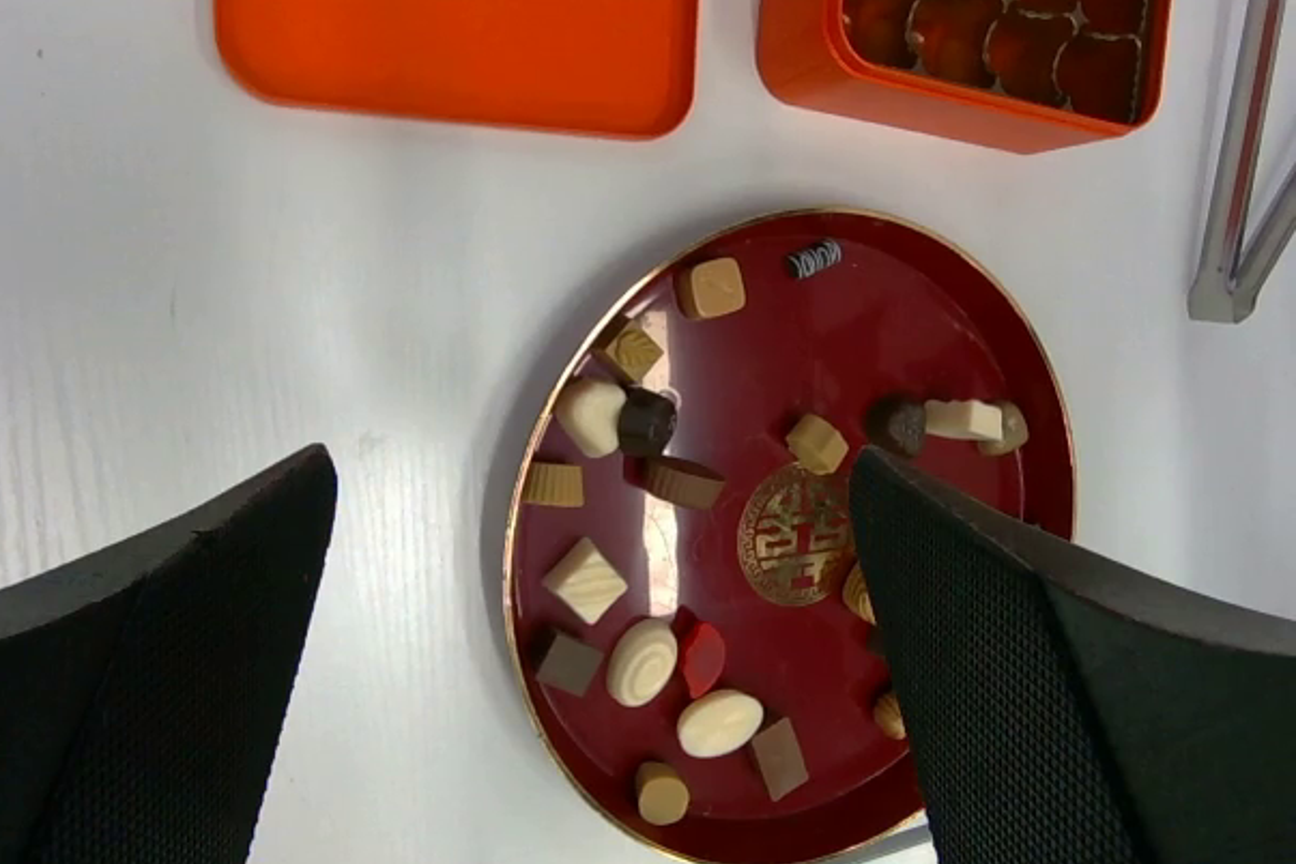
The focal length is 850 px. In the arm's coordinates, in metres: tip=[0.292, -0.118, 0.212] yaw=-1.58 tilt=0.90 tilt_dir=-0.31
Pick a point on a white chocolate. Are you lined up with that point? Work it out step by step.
White chocolate: pixel (643, 654)
Where the gripper would land if it went straight down: (420, 400)
Offset right in the picture ~ 0.091 m
Offset up in the picture ~ -0.111 m
Picture right, in the arm's axes = (cos(yaw), sin(yaw)) = (cos(-1.58), sin(-1.58)) = (-0.009, -1.000)
Picture up, in the arm's axes = (-sin(yaw), cos(yaw)) = (1.000, -0.009)
Move = offset right * picture right + offset up * picture up = 0.091 * (-0.009, -1.000) + (-0.111) * (1.000, -0.009) = (-0.112, -0.090) m
Goal = tip + move = (0.292, -0.118) + (-0.112, -0.090) = (0.180, -0.208) m
Distance to move = sqrt((-0.112)**2 + (-0.090)**2) = 0.144 m
Lined up (within 0.02 m)? 0.144 >= 0.02, so no
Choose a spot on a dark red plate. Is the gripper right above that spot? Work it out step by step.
Dark red plate: pixel (905, 314)
Where the gripper would land if it went straight down: (420, 400)
Offset right in the picture ~ 0.234 m
Offset up in the picture ~ 0.036 m
Picture right, in the arm's axes = (cos(yaw), sin(yaw)) = (cos(-1.58), sin(-1.58)) = (-0.009, -1.000)
Picture up, in the arm's axes = (-sin(yaw), cos(yaw)) = (1.000, -0.009)
Move = offset right * picture right + offset up * picture up = 0.234 * (-0.009, -1.000) + 0.036 * (1.000, -0.009) = (0.034, -0.234) m
Goal = tip + move = (0.292, -0.118) + (0.034, -0.234) = (0.326, -0.352) m
Distance to move = sqrt(0.034**2 + (-0.234)**2) = 0.236 m
Lined up (within 0.02 m)? 0.236 >= 0.02, so no
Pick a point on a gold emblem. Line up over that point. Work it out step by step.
Gold emblem: pixel (796, 523)
Where the gripper would land if it went straight down: (420, 400)
Offset right in the picture ~ 0.174 m
Offset up in the picture ~ -0.062 m
Picture right, in the arm's axes = (cos(yaw), sin(yaw)) = (cos(-1.58), sin(-1.58)) = (-0.009, -1.000)
Picture up, in the arm's axes = (-sin(yaw), cos(yaw)) = (1.000, -0.009)
Move = offset right * picture right + offset up * picture up = 0.174 * (-0.009, -1.000) + (-0.062) * (1.000, -0.009) = (-0.064, -0.173) m
Goal = tip + move = (0.292, -0.118) + (-0.064, -0.173) = (0.228, -0.291) m
Distance to move = sqrt((-0.064)**2 + (-0.173)**2) = 0.184 m
Lined up before moving (within 0.02 m)? 0.184 >= 0.02, so no
